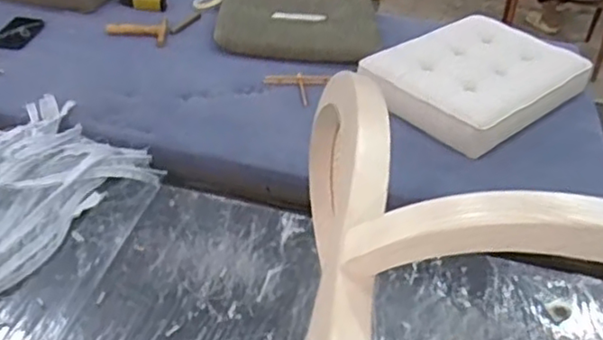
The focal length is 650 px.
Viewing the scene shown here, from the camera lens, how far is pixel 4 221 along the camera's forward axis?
1.12 metres

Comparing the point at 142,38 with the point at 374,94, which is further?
the point at 142,38

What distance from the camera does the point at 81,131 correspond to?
1361mm

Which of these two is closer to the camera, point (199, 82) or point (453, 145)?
point (453, 145)

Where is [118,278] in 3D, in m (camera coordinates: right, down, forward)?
(-0.307, 0.182, 1.087)

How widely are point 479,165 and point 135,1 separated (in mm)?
1192

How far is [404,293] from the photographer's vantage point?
44.01 inches

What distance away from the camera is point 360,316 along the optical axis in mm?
467

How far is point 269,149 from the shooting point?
1.45 meters

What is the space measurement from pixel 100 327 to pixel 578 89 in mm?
1327

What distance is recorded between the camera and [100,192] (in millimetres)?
1252

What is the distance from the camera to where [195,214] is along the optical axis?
123.5 centimetres

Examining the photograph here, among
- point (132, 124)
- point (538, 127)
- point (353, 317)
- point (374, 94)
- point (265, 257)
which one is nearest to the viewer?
point (353, 317)

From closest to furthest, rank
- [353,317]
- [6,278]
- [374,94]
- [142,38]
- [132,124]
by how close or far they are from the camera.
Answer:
[353,317]
[374,94]
[6,278]
[132,124]
[142,38]

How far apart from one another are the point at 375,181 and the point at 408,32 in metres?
1.63

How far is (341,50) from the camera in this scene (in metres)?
1.80

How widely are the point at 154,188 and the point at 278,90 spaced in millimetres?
509

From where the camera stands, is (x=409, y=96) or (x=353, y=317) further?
(x=409, y=96)

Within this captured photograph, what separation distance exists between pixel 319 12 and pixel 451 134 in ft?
2.17

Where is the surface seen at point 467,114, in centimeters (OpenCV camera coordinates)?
(38.1, -12.9, 150.1)

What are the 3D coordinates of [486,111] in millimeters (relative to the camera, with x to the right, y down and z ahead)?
(426, -135, 1507)

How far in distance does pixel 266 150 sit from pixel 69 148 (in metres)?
0.41

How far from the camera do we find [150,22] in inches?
73.48
